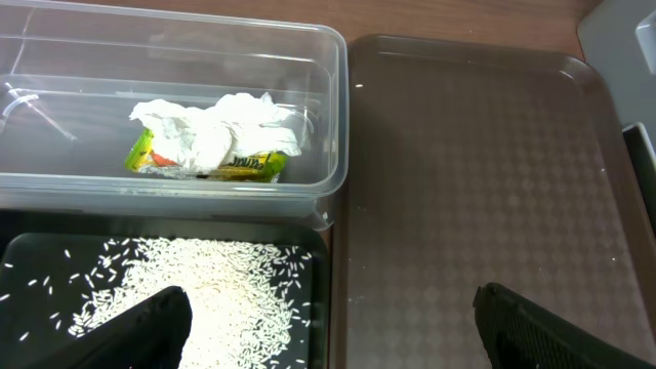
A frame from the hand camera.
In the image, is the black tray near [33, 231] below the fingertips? No.
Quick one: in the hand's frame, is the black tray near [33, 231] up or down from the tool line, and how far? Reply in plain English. For the arm to point straight at the black tray near [33, 231], its up/down shift in the end effector's frame is 3 inches down.
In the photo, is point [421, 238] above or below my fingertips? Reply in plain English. In the photo, point [421, 238] is above the fingertips.
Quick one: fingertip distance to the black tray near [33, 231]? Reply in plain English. Measured from the fingertips, the black tray near [33, 231] is 12 inches away.
